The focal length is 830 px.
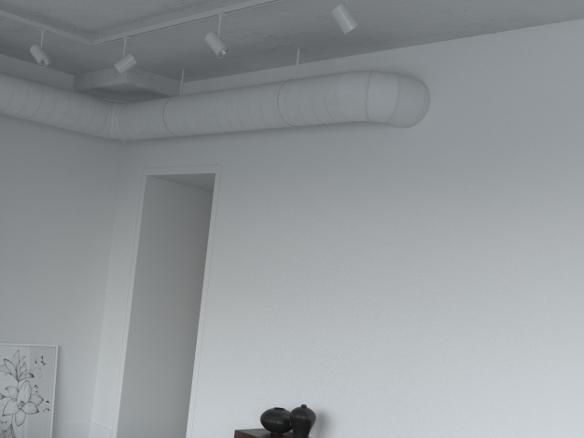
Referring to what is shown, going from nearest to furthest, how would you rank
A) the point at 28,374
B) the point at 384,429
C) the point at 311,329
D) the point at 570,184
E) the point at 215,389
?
1. the point at 570,184
2. the point at 384,429
3. the point at 311,329
4. the point at 215,389
5. the point at 28,374

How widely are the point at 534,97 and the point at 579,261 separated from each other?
974 millimetres

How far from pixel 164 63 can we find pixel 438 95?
233 centimetres

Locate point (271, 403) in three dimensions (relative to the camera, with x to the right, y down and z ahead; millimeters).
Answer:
(-149, 1317, 5820)

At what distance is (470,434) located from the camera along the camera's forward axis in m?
4.70

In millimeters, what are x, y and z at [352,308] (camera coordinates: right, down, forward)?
(395, 592, 5427)

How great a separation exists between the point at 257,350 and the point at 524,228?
224 centimetres

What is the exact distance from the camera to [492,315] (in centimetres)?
471

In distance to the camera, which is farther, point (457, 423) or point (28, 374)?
point (28, 374)

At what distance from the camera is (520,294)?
461 cm

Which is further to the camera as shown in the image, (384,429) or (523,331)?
(384,429)

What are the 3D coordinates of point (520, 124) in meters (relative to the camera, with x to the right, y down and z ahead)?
(1.29, -0.53, 4.77)

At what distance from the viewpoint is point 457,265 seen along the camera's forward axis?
4916mm

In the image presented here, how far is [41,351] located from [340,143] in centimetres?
322

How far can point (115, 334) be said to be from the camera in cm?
727

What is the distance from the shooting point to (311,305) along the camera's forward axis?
568 centimetres

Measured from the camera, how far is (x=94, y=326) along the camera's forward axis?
736 centimetres

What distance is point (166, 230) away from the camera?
7.43 m

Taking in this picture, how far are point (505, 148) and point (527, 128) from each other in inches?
6.6

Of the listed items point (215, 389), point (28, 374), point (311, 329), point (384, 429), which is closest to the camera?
point (384, 429)

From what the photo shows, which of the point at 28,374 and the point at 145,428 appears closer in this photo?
the point at 28,374

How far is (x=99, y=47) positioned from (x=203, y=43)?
92 cm

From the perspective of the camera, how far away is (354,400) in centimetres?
531
